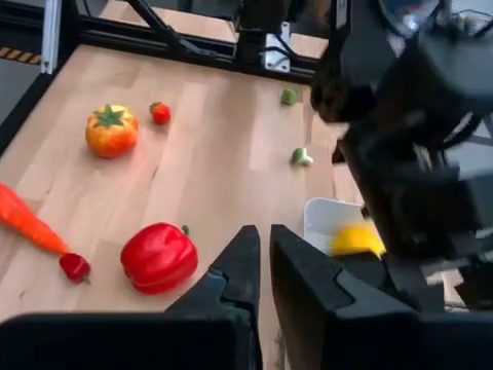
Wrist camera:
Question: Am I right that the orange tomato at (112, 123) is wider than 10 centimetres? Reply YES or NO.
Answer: NO

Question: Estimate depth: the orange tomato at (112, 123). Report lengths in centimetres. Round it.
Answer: 49

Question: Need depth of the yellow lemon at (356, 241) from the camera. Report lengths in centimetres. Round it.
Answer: 44

